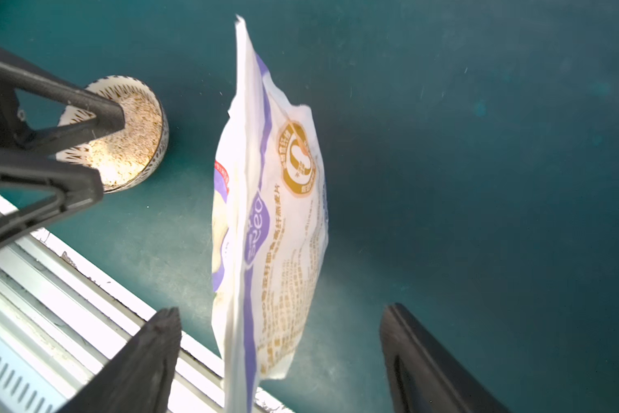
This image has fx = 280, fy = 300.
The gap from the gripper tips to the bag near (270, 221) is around 4 cm.
